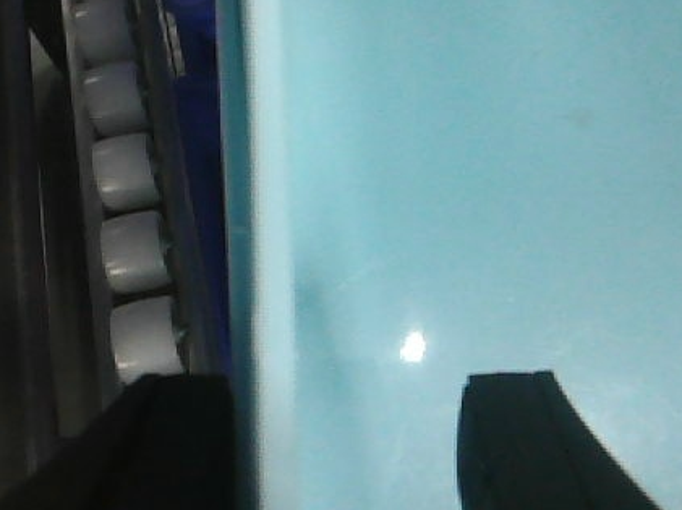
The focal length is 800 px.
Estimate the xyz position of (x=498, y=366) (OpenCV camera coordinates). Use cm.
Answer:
(4.0, 2.8, 20.5)

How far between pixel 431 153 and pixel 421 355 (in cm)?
5.2

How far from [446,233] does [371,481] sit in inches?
2.58

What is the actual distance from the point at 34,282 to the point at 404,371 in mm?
185

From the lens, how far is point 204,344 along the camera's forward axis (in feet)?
1.04

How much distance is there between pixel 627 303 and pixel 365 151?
7.7cm

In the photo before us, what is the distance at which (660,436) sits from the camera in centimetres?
20.5

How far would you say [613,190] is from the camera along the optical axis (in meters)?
0.21

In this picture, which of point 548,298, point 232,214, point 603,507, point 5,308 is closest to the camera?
point 603,507

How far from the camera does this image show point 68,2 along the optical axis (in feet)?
1.21

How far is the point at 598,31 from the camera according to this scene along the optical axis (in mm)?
212

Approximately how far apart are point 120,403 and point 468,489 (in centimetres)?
4.4

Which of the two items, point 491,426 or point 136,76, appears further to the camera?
point 136,76

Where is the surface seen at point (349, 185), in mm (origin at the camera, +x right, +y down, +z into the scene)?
(2, -19, 212)

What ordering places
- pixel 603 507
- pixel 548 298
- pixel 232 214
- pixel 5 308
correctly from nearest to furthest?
pixel 603 507
pixel 232 214
pixel 548 298
pixel 5 308

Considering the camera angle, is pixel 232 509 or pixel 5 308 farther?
pixel 5 308

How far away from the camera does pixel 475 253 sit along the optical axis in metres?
0.20

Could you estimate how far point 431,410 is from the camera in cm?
20.7

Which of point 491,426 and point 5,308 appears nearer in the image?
point 491,426

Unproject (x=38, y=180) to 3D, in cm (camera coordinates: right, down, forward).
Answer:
(-12.7, -3.2, 33.7)

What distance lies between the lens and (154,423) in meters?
0.10

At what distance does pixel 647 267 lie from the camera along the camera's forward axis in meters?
0.21

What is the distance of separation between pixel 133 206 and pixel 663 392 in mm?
219
